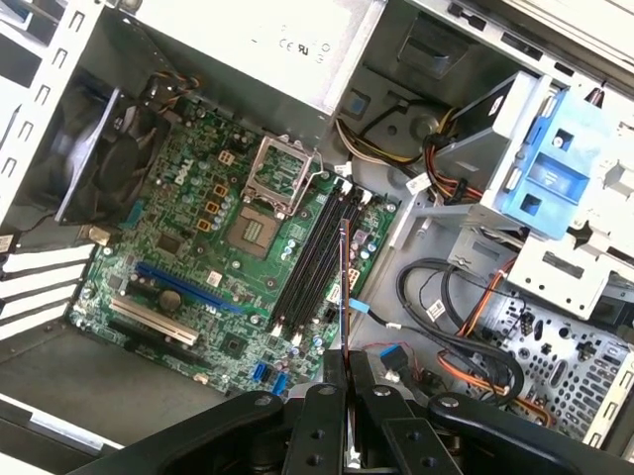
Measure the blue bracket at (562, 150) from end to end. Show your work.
Physical span ≈ 8.1 cm
Endpoints: (527, 226), (585, 101)
Span in pixels = √((585 − 527)² + (226 − 101)²) = 138 px
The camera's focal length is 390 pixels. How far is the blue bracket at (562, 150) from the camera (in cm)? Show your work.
Depth = focal length × physical span ÷ span in pixels = 390 × 8.1 ÷ 138 = 22.9 cm
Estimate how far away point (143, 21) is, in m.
0.227
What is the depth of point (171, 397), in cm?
34.7
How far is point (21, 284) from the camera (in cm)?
28.6
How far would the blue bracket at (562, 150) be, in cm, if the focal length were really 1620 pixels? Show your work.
Depth = focal length × physical span ÷ span in pixels = 1620 × 8.1 ÷ 138 = 95.1 cm
